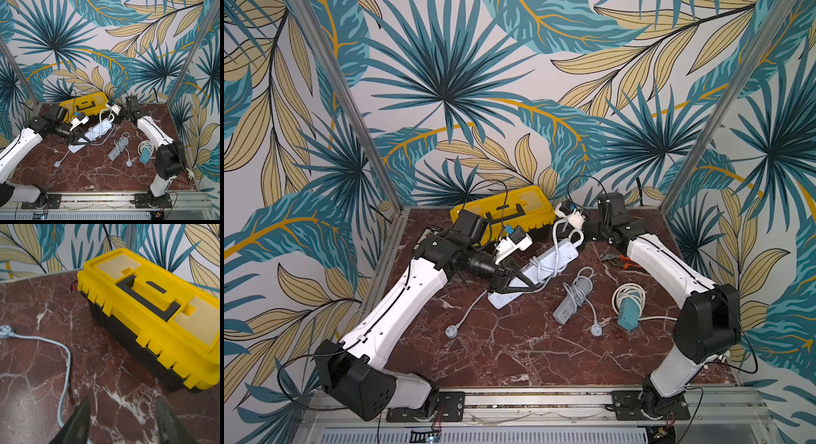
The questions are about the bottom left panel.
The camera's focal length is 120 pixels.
The left/right displacement of the toolbox seen at (158, 319) relative to the tool tip is 6.1 centimetres right.
In the pointing direction, the distance still to close between the jaws and the toolbox seen at (158, 319) is 13.8 centimetres.
